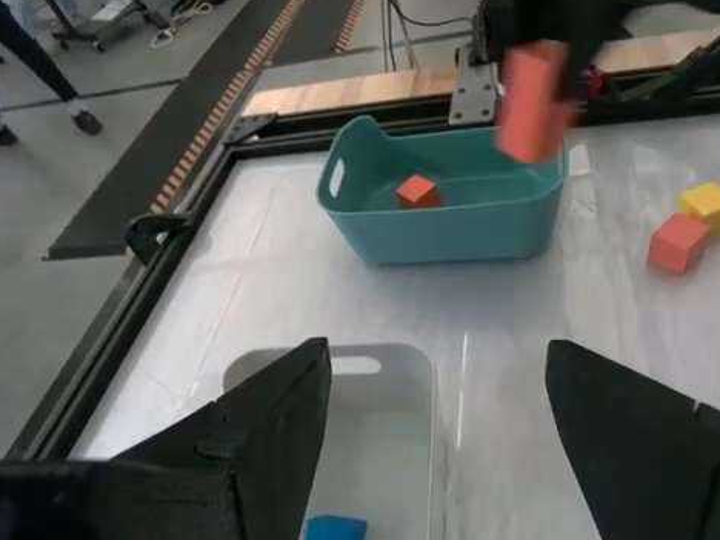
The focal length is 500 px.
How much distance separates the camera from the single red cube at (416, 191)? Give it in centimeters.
45.8 centimetres
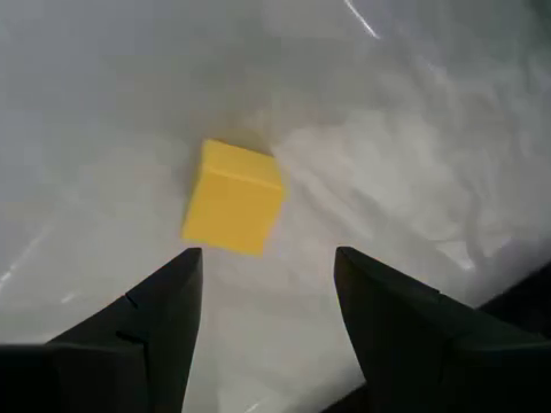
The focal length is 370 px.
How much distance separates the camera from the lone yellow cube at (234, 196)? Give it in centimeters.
11.8 centimetres
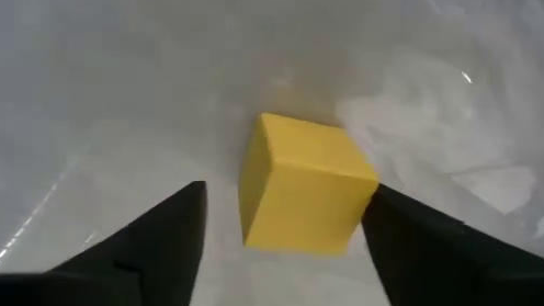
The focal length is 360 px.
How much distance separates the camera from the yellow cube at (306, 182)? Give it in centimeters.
8.8 centimetres
